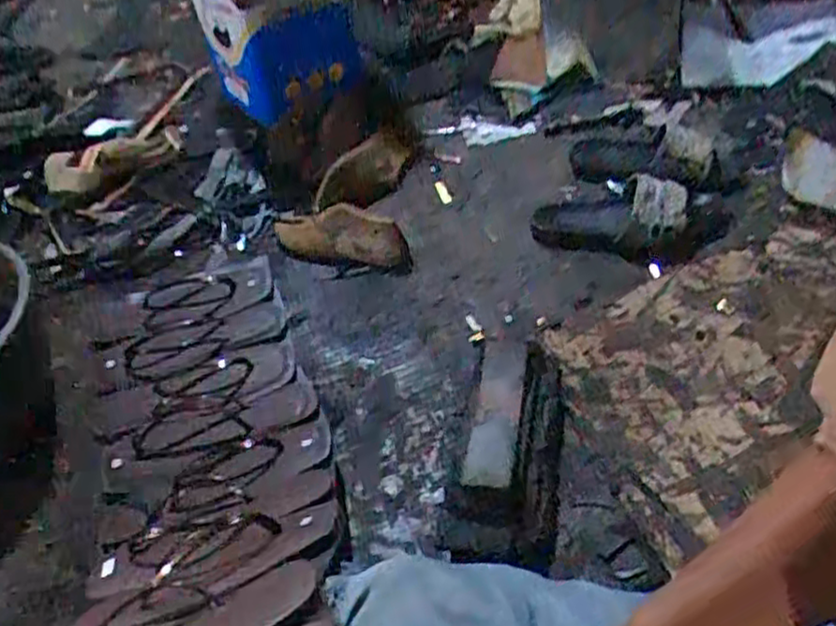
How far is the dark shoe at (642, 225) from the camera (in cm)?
109.3
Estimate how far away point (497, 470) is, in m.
0.83
